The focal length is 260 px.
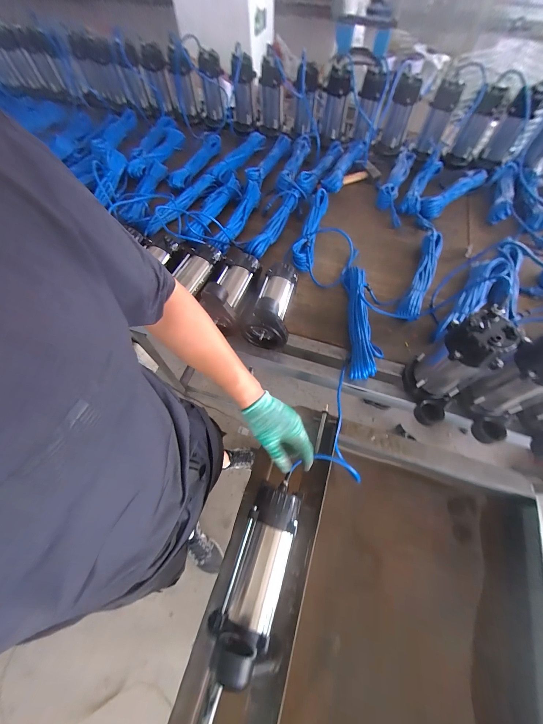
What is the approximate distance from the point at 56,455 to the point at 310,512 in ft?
1.53

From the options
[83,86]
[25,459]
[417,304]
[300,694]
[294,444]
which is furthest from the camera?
[83,86]

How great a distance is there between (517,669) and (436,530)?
238 mm

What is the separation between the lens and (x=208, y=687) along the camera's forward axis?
1.271 ft

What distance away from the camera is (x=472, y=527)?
65.7cm

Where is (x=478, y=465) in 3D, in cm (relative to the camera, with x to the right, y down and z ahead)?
(45.1, 22.5, 57.0)

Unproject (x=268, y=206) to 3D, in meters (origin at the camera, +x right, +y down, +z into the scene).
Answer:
(-0.012, -0.539, 0.907)

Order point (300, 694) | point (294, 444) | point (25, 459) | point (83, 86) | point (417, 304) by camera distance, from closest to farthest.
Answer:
point (25, 459)
point (294, 444)
point (300, 694)
point (417, 304)
point (83, 86)

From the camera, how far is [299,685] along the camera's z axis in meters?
0.51

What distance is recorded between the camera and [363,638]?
0.58 meters

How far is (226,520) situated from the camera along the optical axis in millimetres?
1213

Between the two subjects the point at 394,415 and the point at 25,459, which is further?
the point at 394,415

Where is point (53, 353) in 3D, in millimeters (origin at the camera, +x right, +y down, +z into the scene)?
(-157, -6, 189)

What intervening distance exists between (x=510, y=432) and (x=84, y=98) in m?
2.03

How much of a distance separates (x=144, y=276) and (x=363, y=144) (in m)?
1.17

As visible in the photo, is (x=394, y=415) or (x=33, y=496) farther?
(x=394, y=415)

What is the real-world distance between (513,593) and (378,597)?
285mm

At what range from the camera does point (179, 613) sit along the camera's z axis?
1.06 meters

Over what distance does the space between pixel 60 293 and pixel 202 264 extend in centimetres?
58.4

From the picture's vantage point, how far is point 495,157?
0.97m

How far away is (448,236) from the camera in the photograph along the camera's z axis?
2.888 feet

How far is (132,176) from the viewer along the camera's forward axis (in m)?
0.98

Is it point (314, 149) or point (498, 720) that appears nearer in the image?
point (498, 720)
